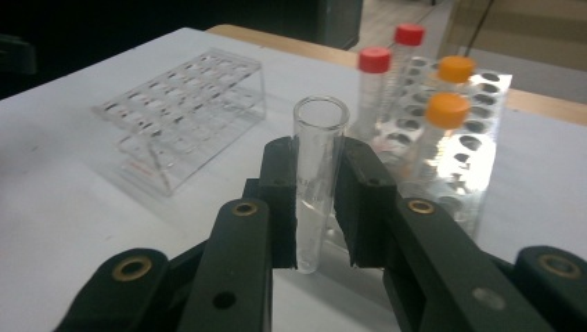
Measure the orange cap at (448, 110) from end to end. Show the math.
Real span ≈ 2.0 cm
Opposite edges: (428, 104), (466, 116)
Span in pixels = √((466 - 428)² + (116 - 104)²) = 40 px
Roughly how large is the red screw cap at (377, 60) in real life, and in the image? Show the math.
Real span ≈ 1.9 cm
Opposite edges: (359, 60), (389, 60)
Span in pixels = 389 - 359 = 30 px
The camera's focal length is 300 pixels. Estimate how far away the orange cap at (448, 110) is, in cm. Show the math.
Distance = focal length · real span / span in pixels = 300 · 2.0 / 40 = 15.0 cm
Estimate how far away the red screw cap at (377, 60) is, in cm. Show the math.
Distance = focal length · real span / span in pixels = 300 · 1.9 / 30 = 19.0 cm
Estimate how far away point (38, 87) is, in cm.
44.1
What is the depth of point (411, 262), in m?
0.06
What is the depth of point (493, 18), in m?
1.25
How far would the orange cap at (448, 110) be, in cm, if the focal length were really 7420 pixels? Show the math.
Distance = focal length · real span / span in pixels = 7420 · 2.0 / 40 = 371.0 cm
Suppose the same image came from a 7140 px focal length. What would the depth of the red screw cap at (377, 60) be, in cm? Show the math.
Distance = focal length · real span / span in pixels = 7140 · 1.9 / 30 = 452.2 cm
